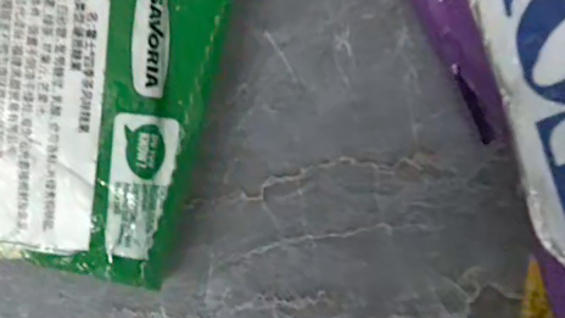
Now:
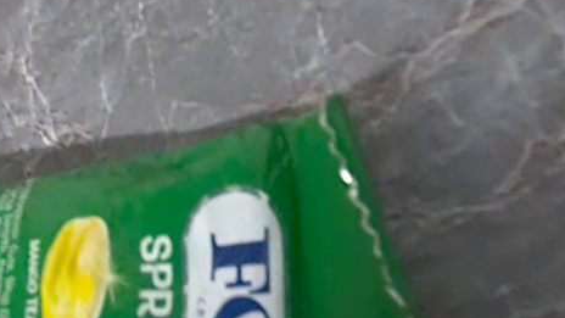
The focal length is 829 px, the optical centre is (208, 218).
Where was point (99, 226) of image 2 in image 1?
out of view
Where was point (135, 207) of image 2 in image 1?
out of view
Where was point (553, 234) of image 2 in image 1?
out of view
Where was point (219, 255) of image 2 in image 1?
out of view
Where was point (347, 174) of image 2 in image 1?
out of view
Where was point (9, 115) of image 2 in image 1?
out of view
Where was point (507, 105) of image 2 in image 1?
out of view
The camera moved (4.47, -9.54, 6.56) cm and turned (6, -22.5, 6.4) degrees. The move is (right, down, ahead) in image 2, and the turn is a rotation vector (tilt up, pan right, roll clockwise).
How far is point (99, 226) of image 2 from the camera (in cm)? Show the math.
Same point in image 1: out of view, so can't triangulate
Depth by eye: about 12.2 cm
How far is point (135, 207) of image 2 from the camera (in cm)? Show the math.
Same point in image 1: out of view, so can't triangulate
Depth by eye: about 12.1 cm
